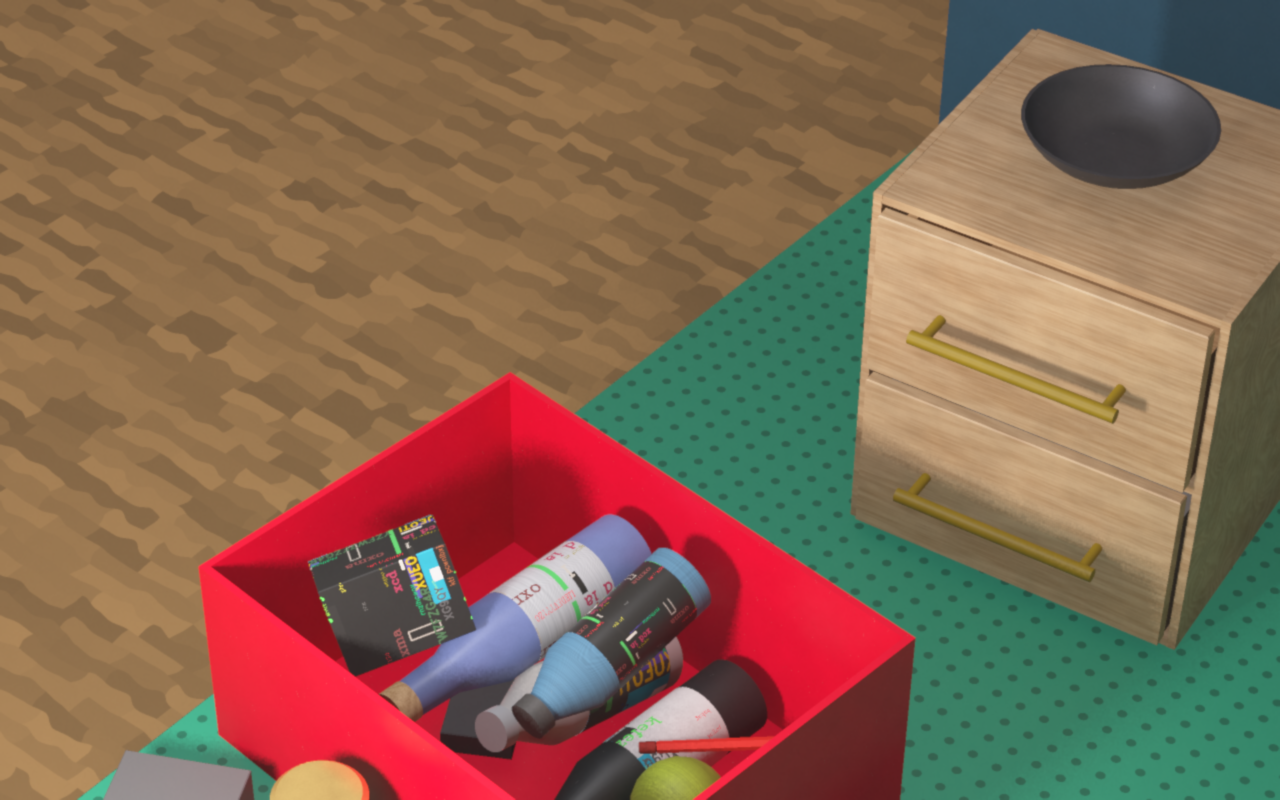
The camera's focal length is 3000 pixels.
How wide is the box seen at (392, 596), so I know how far to open the claw, in meters? Roughly is fine. -> Around 0.1 meters
Work out how far the box seen at (392, 596) is from the bottle seen at (525, 616). Report lengths in meters. Roughly is fine. -> Around 0.1 meters
